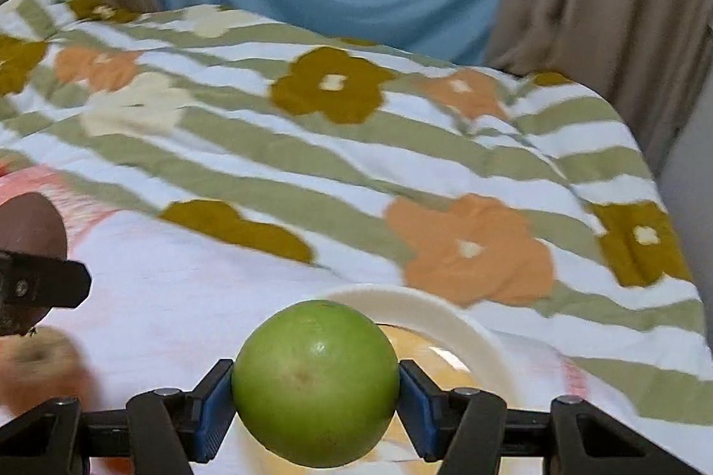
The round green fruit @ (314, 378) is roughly 0.045 m across.
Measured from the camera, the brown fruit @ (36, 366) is 0.250 m away.
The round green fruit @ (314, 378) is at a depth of 0.113 m.
